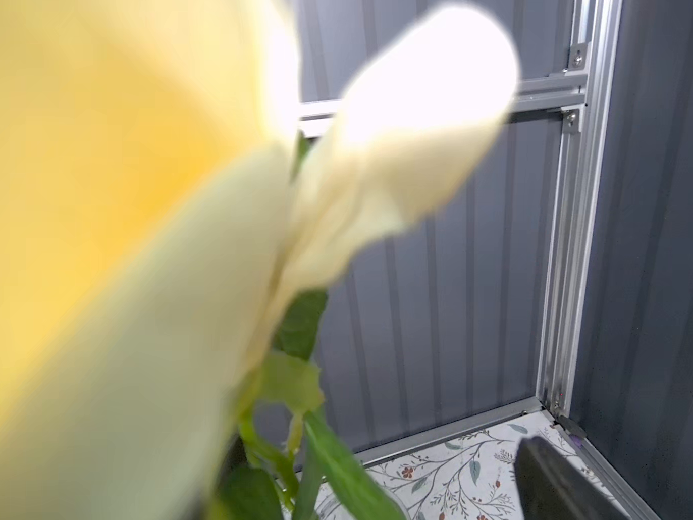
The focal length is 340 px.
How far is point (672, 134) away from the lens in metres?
0.31

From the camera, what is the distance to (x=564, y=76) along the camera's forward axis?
0.37 meters

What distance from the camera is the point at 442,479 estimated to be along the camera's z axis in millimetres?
461

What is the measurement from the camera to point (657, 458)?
0.37 metres

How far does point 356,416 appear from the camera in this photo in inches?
19.59

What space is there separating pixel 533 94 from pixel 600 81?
8.1 centimetres

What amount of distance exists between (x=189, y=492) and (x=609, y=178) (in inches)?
19.56

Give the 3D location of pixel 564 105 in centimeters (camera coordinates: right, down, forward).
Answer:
(25.7, -17.0, 37.2)

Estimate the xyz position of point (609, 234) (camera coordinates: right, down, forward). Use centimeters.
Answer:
(33.9, -3.1, 39.9)

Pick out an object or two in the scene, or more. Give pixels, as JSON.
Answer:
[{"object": "stem", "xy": [279, 455]}]

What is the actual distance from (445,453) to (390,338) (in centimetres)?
19.5

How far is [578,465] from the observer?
0.43m

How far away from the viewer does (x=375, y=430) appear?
511 millimetres

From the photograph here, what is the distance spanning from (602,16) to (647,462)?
501 mm

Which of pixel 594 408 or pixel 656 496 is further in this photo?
pixel 594 408

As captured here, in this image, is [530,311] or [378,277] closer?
[378,277]

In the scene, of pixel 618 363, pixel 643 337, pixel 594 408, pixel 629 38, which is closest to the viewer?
pixel 629 38

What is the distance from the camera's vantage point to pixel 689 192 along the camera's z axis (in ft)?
0.99
